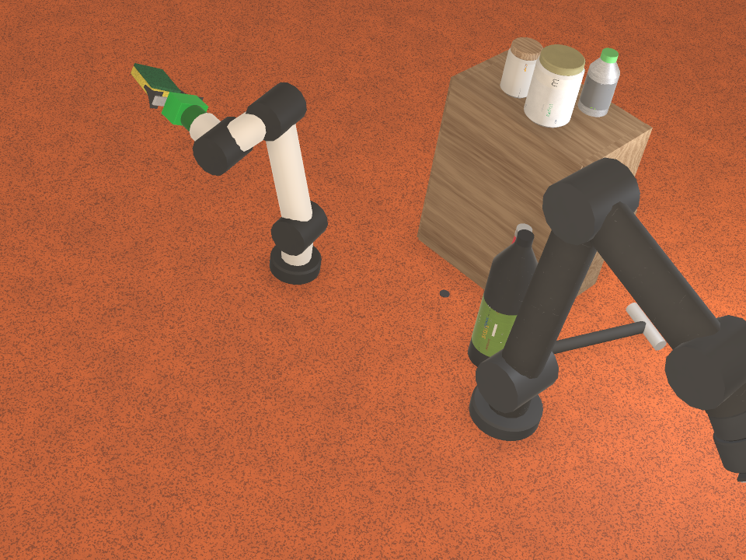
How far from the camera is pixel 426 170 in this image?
8.751 ft

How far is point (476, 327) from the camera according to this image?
221.4cm

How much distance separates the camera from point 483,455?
2.102 meters

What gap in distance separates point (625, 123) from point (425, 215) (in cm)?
46.5

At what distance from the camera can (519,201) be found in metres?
2.228

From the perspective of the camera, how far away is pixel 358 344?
7.399 feet

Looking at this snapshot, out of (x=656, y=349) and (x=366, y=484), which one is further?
(x=656, y=349)

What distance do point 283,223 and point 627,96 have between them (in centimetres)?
115.5

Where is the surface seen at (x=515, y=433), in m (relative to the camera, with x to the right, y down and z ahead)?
(0.254, 0.274, 2.114)

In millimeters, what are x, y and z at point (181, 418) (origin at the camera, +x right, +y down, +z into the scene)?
(-335, 241, 2072)

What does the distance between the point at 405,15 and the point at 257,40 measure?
0.427 metres

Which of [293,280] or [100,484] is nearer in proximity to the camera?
[100,484]

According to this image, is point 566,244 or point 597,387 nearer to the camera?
point 566,244

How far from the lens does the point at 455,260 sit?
243.6cm

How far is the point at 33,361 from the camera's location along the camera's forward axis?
83.43 inches

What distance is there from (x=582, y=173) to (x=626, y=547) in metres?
0.662

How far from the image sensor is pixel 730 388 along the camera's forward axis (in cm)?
166.2
